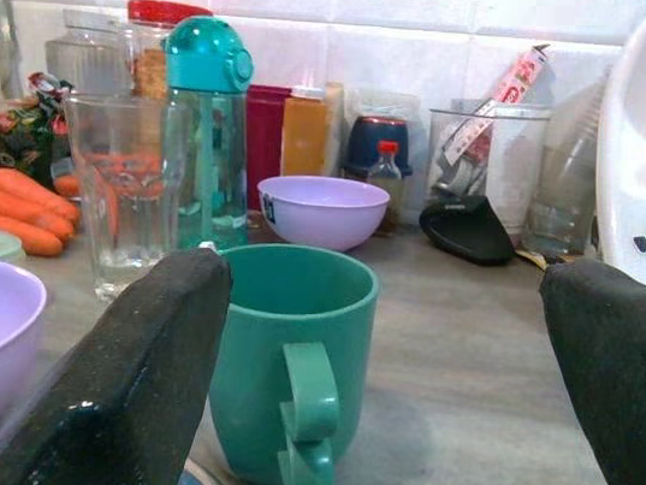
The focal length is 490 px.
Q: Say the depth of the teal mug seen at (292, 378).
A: about 7 inches
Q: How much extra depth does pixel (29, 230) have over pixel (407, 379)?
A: about 6 inches
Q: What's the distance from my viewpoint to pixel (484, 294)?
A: about 18 inches
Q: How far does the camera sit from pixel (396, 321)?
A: about 15 inches
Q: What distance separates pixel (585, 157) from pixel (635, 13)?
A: about 7 inches
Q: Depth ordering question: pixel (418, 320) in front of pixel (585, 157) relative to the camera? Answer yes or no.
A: yes
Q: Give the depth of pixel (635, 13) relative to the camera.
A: about 22 inches
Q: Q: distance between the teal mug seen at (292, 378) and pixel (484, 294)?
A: about 13 inches
